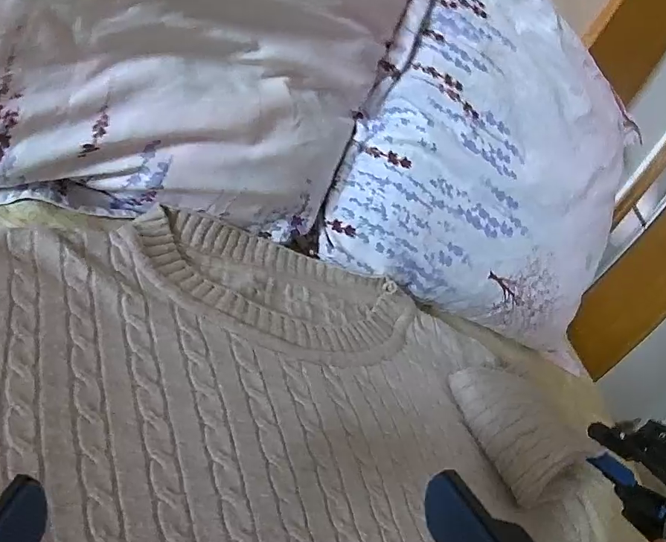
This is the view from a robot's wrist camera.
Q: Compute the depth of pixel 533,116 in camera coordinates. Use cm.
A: 38.7 centimeters.
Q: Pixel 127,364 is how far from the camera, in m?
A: 0.189 meters.
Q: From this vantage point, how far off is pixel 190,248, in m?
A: 0.277 meters.
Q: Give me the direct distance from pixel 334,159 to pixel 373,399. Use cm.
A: 17.6 centimeters.
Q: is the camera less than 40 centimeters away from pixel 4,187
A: Yes.
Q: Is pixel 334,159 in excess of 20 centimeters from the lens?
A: Yes.
